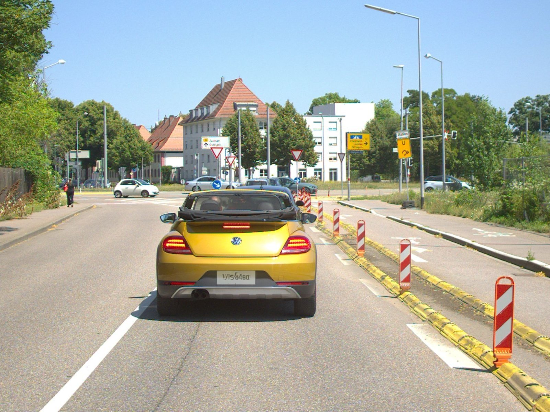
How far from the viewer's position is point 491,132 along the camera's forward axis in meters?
75.2

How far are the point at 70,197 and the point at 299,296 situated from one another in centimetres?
4868

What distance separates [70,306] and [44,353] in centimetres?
412

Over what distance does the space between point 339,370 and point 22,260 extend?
49.5 feet

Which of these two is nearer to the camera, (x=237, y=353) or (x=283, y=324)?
(x=237, y=353)

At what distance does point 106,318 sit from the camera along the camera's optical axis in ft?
44.9

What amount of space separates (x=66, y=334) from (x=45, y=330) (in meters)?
0.45

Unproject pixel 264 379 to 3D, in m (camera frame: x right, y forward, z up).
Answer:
(-0.08, 9.33, -1.37)

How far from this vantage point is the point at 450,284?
1721 cm

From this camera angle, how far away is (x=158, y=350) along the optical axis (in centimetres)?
1097

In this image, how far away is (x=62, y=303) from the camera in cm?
1544

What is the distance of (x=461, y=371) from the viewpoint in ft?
32.4

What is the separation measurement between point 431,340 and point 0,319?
517 cm

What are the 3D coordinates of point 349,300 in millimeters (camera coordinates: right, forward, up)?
(995, 15677, -1247)

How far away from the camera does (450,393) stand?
8913mm

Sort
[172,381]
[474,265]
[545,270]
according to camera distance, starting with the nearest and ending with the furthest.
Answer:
[172,381] < [545,270] < [474,265]

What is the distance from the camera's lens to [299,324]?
12.8 meters

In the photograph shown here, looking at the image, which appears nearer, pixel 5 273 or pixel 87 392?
pixel 87 392

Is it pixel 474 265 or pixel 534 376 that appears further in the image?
pixel 474 265

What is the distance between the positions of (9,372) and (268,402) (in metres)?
2.60

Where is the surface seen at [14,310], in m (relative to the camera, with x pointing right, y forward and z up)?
(-3.27, 14.80, -1.31)

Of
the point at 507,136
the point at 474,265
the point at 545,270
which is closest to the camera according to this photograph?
the point at 545,270

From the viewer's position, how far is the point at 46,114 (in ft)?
103
